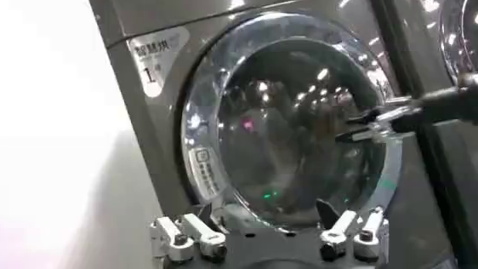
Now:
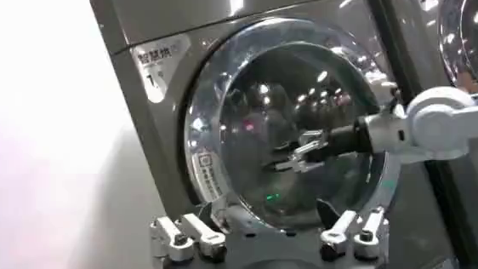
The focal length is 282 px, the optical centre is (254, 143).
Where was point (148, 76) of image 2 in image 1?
[145, 69]
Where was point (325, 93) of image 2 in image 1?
[325, 91]
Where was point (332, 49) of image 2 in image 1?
[333, 46]
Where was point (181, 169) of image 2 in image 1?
[178, 165]
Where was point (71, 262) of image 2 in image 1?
[64, 261]
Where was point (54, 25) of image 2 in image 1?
[50, 20]
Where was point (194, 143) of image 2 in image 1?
[191, 140]
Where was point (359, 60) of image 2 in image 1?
[360, 58]
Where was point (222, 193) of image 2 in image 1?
[219, 189]
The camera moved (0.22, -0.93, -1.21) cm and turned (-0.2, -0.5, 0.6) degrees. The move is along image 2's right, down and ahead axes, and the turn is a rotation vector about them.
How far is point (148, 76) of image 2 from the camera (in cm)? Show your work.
Same point in image 1: (145, 69)
Lens distortion: small
With the camera's turn undone = (145, 69) rotated by (0.2, 0.5, -0.6) degrees = (147, 69)
Shift in y = 69 − 76 = -7 px, too small to triangulate
Depth ≈ 57.4 cm
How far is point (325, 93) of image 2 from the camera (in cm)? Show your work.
Same point in image 1: (325, 91)
Lens distortion: small
With the camera's turn undone = (325, 91) rotated by (0.2, 0.5, -0.6) degrees = (327, 89)
Shift in y = 89 − 93 = -4 px, too small to triangulate
Depth ≈ 72.0 cm
